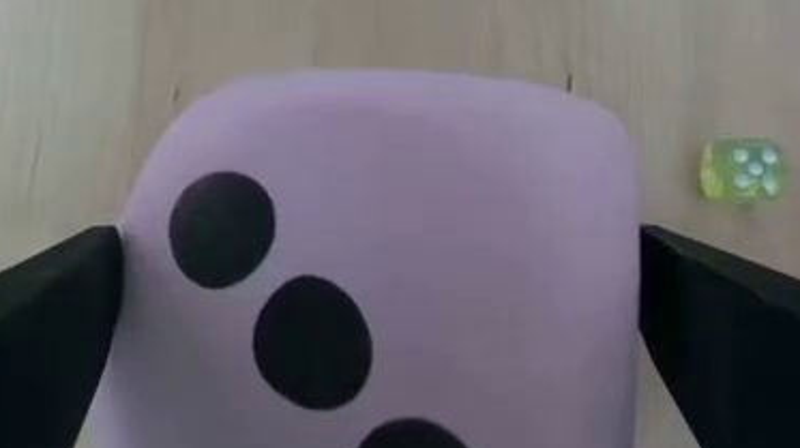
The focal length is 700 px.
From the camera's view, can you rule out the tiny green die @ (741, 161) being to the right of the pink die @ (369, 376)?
no
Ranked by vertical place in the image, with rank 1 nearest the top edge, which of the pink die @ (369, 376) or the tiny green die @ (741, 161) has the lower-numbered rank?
the tiny green die
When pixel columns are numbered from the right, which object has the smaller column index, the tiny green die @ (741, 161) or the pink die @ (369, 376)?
the tiny green die
